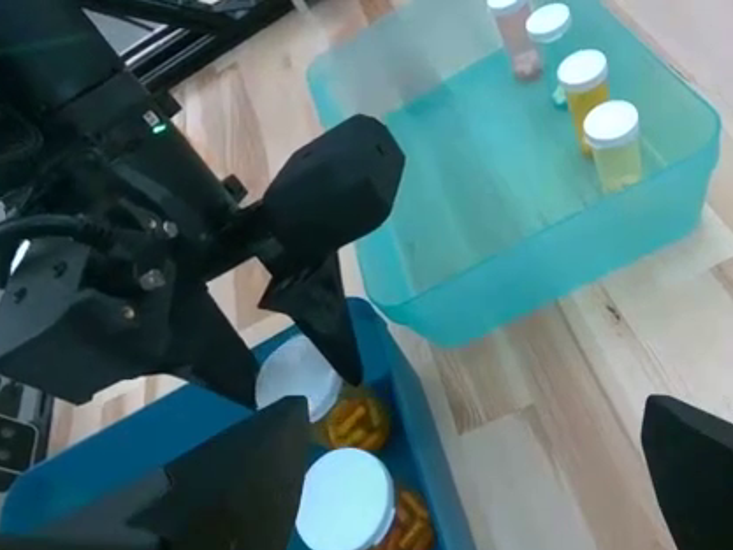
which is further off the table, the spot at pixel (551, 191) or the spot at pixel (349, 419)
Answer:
The spot at pixel (349, 419).
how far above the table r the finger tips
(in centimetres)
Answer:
18.2 cm.
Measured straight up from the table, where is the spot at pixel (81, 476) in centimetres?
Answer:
4.7 cm.
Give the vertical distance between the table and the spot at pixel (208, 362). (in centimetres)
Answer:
10.6 cm.
